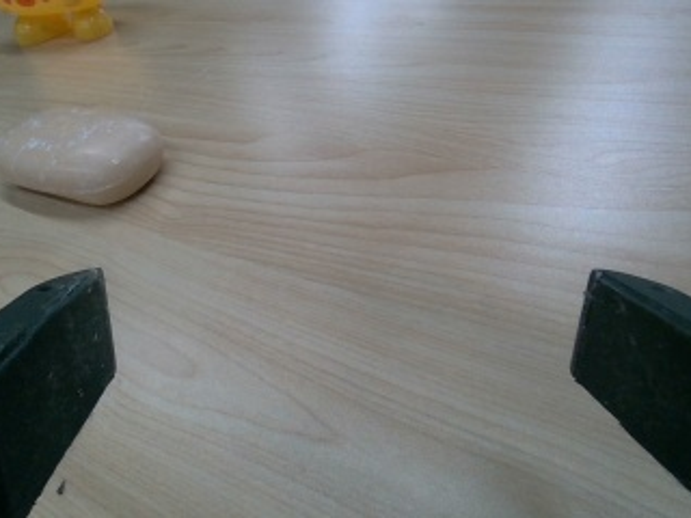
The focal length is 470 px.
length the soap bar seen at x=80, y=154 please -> 8.1 cm
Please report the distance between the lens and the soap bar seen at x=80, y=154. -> 20.5 cm
